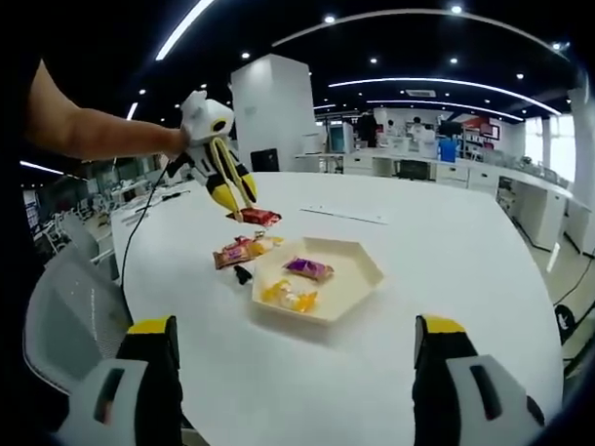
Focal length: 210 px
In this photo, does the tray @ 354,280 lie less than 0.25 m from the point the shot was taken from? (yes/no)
no
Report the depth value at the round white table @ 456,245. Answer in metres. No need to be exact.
~0.37 m
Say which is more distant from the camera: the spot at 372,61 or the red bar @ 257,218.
the spot at 372,61
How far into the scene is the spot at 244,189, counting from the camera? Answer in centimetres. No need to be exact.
~32 cm
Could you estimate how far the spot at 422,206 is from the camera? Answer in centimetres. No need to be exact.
~61 cm
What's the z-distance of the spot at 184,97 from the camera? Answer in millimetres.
~3840 mm
